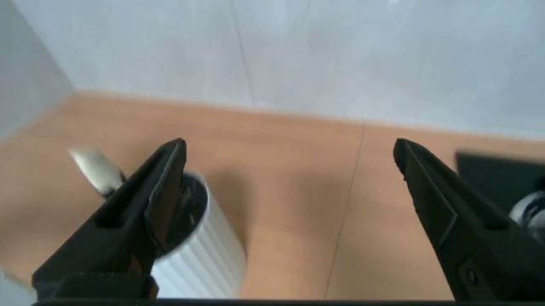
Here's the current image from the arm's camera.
Q1. Tell me how far it is between the spot at (x=264, y=160) and the holder at (x=200, y=246). Answer in centimeters. Roughly is fine.
A1. around 39 cm

Q2. How far does the spot at (x=140, y=141) sit from the spot at (x=294, y=147)? Answer in centimeters. Roughly is fine.
A2. around 48 cm

Q3. Which is closest to the camera between the spot at (x=259, y=132) and the holder at (x=200, y=246)?
A3. the holder at (x=200, y=246)

